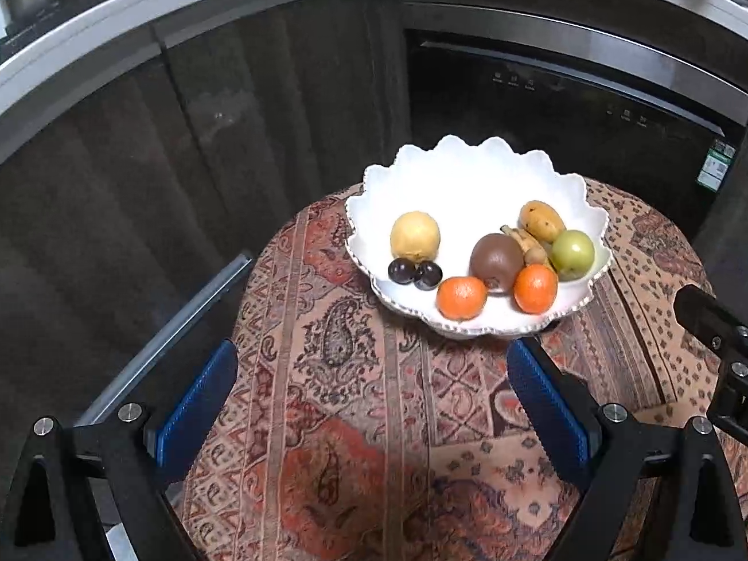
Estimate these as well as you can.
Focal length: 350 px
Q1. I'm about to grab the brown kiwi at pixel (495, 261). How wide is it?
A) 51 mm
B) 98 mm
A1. A)

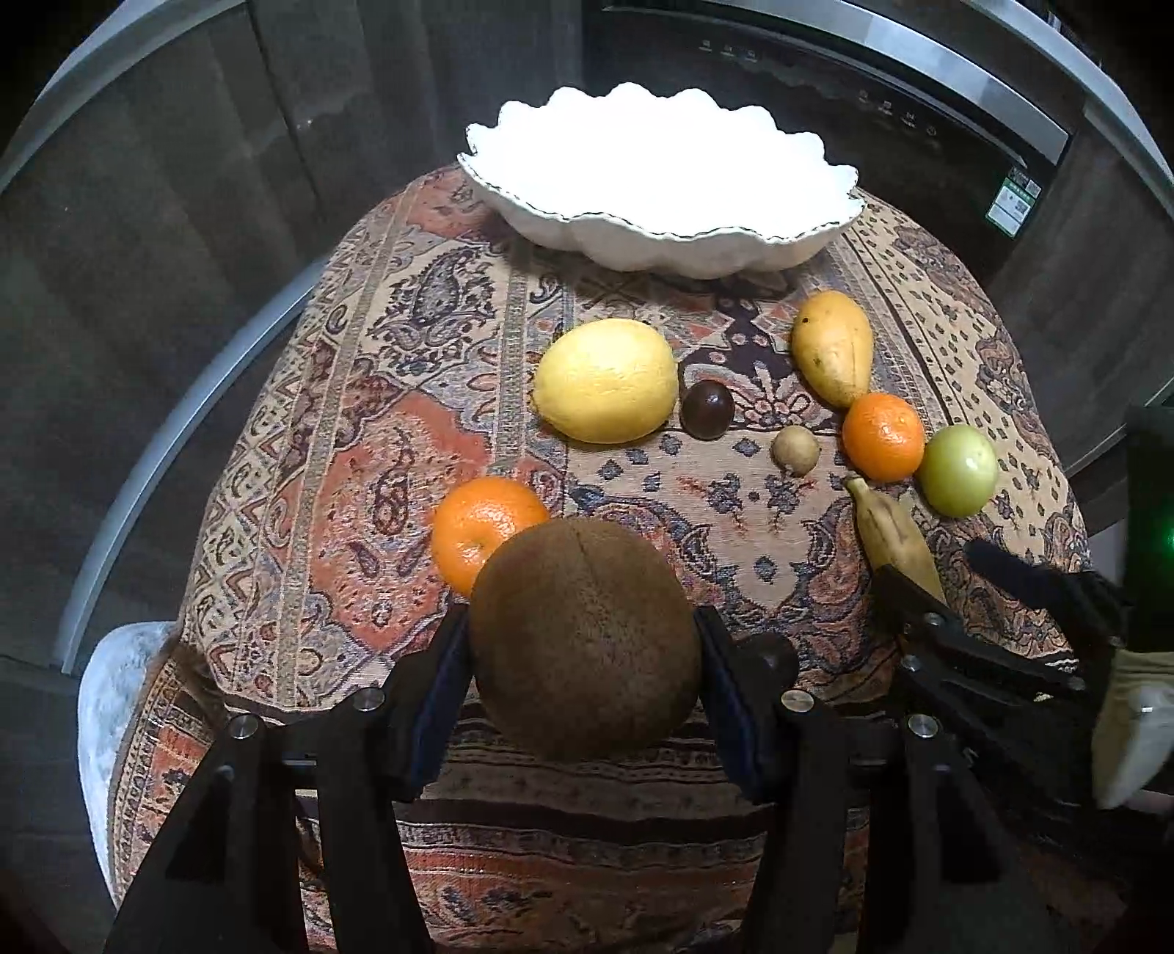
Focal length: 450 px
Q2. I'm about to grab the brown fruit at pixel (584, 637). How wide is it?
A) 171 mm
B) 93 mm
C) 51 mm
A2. C)

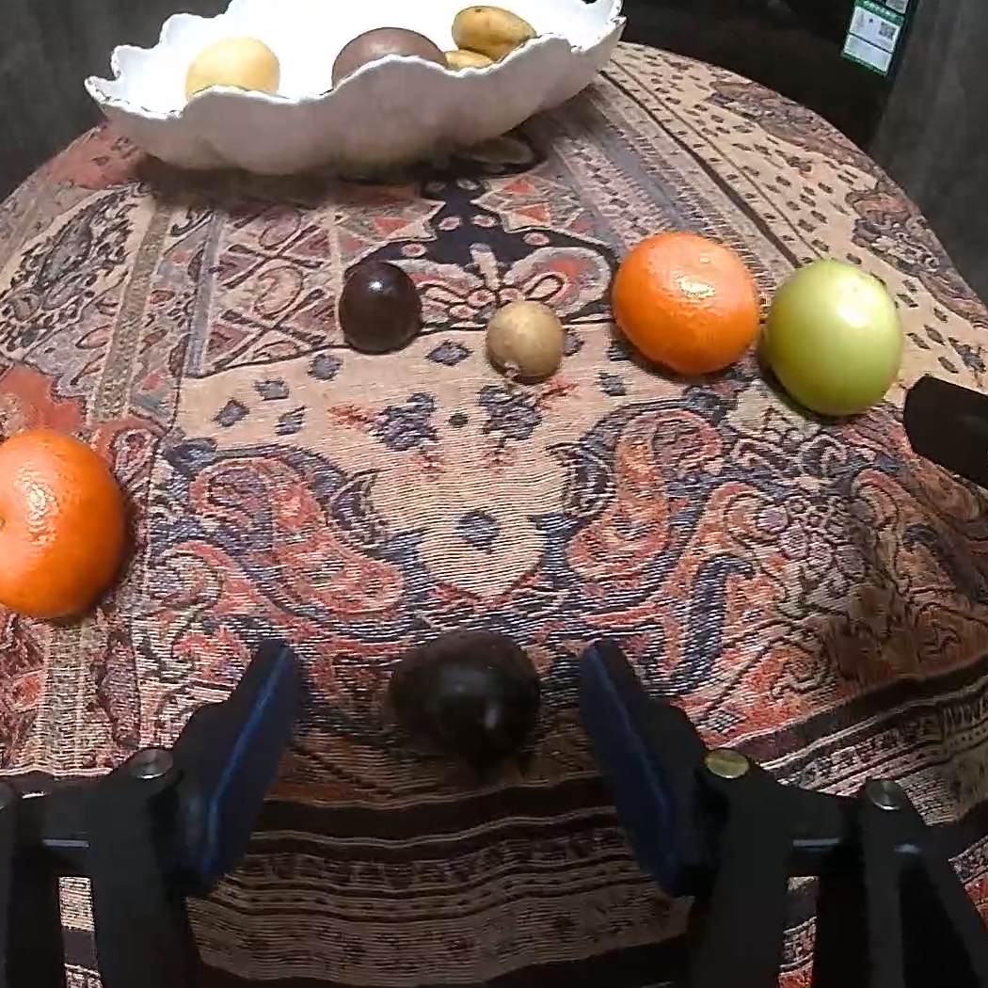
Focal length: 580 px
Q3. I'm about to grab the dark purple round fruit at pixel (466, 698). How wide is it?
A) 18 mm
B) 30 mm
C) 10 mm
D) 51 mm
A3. B)

